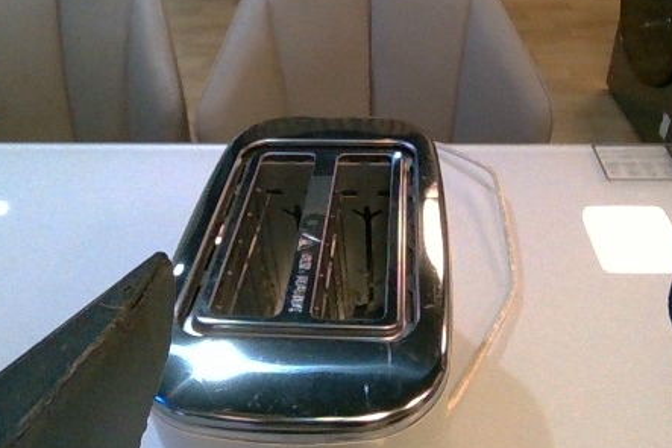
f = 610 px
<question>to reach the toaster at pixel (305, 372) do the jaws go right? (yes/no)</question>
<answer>No</answer>
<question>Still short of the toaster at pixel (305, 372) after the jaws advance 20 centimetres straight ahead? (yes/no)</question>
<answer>No</answer>
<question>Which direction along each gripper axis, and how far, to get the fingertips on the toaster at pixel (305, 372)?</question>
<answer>3.8 centimetres to the left; 15.3 centimetres down; 10.5 centimetres forward</answer>
